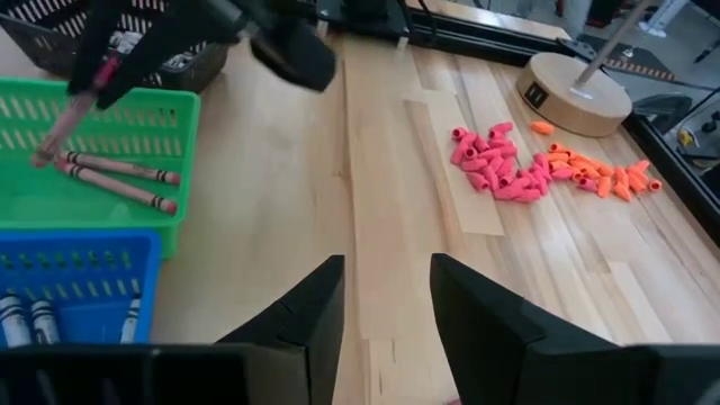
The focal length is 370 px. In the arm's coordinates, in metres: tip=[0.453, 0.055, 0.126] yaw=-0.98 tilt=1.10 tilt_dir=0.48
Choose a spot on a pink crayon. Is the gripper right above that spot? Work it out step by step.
Pink crayon: at (81, 113)
Where the gripper would land: (325, 389)
Error right in the picture ~ -0.141 m
Error up in the picture ~ 0.092 m
Picture right, in the arm's axes = (cos(yaw), sin(yaw)) = (cos(-0.98), sin(-0.98)) = (0.557, -0.830)
Picture up, in the arm's axes = (-sin(yaw), cos(yaw)) = (0.830, 0.557)
Move = error right * picture right + error up * picture up = -0.141 * (0.557, -0.830) + 0.092 * (0.830, 0.557) = (-0.002, 0.168) m
Goal = tip + move = (0.453, 0.055) + (-0.002, 0.168) = (0.451, 0.223) m
Distance to move = sqrt((-0.002)**2 + 0.168**2) = 0.168 m
Lined up (within 0.02 m)? 0.168 >= 0.02, so no
